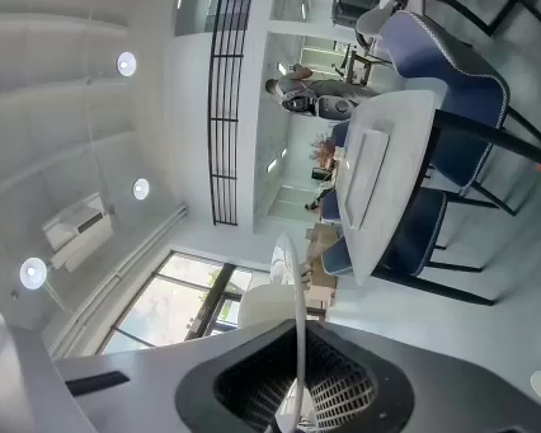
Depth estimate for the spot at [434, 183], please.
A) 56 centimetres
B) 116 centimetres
B)
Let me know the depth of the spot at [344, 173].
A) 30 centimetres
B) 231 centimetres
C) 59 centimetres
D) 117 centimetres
D)
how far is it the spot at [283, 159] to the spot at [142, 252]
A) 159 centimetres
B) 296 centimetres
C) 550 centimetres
C)
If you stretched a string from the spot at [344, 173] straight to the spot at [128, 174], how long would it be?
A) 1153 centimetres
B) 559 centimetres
B)
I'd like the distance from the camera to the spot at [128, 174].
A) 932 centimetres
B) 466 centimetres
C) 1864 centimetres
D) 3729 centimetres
B)
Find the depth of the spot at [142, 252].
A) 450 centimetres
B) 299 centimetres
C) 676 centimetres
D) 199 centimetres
A)
